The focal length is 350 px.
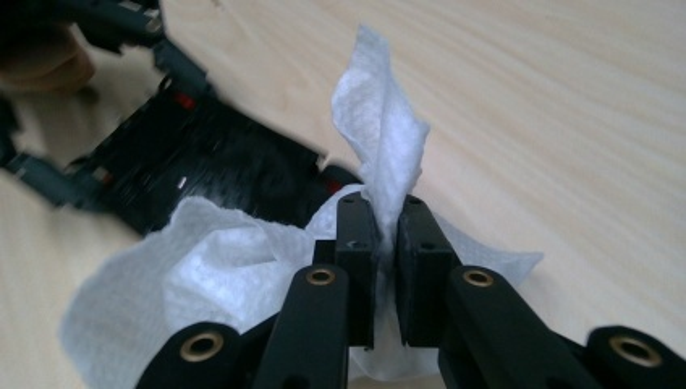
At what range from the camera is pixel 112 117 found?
0.710ft

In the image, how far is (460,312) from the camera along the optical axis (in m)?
0.062

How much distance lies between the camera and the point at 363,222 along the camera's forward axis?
8.5cm

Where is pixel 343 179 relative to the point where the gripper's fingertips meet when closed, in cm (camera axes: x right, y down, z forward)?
(-0.8, -1.2, 0.8)

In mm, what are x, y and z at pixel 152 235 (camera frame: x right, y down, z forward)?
(-64, 14, 119)

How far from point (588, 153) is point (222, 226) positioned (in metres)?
0.168

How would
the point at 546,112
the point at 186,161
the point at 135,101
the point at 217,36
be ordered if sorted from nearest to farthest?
the point at 186,161 → the point at 546,112 → the point at 135,101 → the point at 217,36

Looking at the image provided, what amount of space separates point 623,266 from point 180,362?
0.156 meters

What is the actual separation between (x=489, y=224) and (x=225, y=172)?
11.2 cm

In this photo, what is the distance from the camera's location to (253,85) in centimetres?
22.1

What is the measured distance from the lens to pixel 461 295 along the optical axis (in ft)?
0.205

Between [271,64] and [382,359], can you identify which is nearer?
[382,359]

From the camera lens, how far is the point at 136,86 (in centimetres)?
23.3

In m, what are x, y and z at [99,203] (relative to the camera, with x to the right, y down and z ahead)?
(-0.099, 0.004, 0.142)

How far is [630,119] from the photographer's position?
0.177m

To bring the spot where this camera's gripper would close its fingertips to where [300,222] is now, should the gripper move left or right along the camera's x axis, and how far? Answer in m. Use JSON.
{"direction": "left", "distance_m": 0.022}

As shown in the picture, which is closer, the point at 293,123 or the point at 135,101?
the point at 293,123

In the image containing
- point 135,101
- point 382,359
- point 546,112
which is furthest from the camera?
point 135,101

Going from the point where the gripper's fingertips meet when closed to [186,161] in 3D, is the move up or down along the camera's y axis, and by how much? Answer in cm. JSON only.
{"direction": "up", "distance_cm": 2.0}

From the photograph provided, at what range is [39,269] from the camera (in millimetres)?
158

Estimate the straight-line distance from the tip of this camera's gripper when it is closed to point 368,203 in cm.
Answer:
1.5

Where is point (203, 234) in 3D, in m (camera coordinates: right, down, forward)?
(-0.046, 0.013, 0.116)

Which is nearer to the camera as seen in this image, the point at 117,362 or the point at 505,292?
the point at 505,292

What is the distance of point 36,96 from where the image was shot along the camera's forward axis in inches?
9.30

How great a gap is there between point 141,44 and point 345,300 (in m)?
0.172

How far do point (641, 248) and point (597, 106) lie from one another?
84 millimetres

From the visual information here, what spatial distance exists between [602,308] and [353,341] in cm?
10.7
